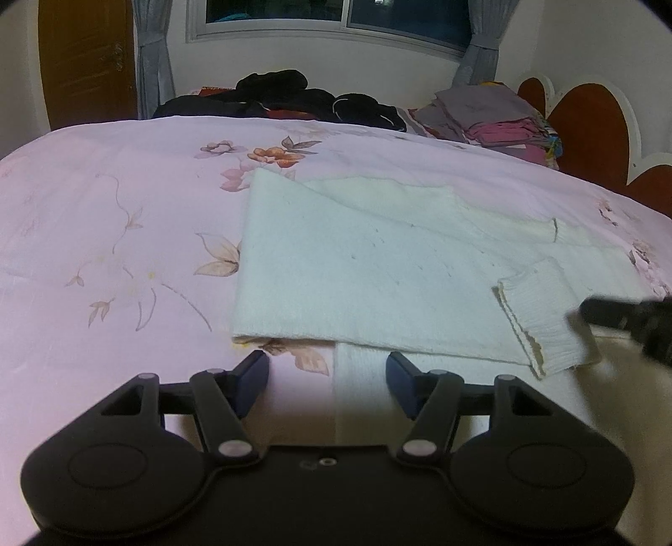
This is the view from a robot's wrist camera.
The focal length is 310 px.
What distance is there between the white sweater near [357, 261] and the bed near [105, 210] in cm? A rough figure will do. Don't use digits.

Twenty-three centimetres

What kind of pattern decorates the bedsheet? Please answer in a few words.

A floral pattern

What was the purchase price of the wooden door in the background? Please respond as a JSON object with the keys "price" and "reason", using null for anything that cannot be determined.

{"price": null, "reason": "The price cannot be determined from the photo."}

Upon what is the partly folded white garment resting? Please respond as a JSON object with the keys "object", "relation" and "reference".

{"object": "white garment", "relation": "on", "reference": "bed"}

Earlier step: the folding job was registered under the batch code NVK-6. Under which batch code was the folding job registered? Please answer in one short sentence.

The folding job was registered under the batch code NVK-6.

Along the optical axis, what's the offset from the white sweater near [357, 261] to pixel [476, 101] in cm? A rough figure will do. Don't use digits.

One hundred five centimetres

